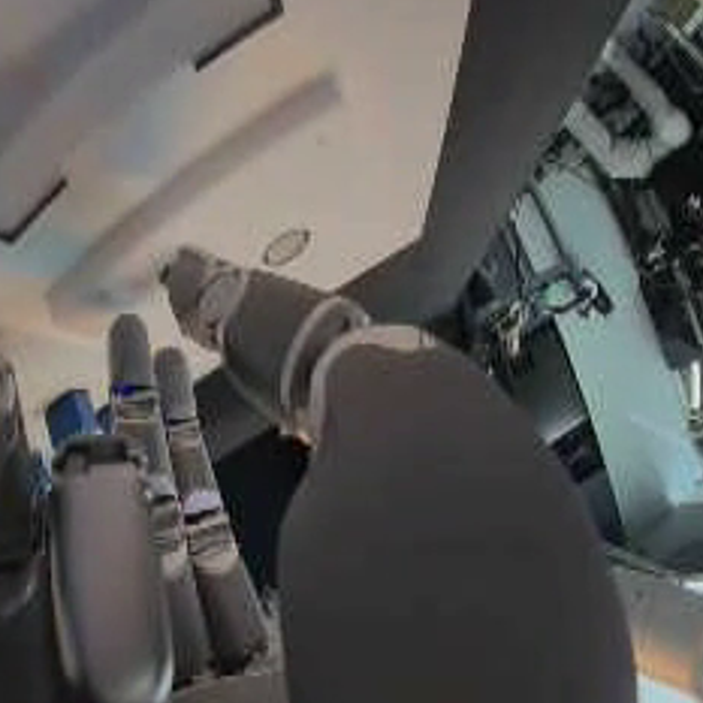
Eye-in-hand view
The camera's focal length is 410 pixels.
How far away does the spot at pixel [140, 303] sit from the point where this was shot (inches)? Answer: Its depth is about 5.5 inches.
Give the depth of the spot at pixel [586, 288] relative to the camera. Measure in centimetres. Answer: It's roughly 143.8 centimetres from the lens.
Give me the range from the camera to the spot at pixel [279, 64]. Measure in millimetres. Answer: The spot at pixel [279, 64] sits about 97 millimetres away.
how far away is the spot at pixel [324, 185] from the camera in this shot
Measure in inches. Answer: The depth is 6.0 inches.
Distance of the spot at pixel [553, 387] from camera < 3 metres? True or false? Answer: True.
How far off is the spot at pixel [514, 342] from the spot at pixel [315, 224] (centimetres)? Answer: Approximately 150.0 centimetres.
